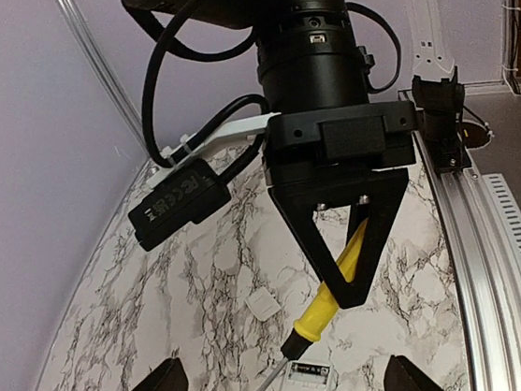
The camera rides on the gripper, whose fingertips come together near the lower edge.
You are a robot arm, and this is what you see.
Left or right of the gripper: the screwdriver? right
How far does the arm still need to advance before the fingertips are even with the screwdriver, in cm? 6.8 centimetres
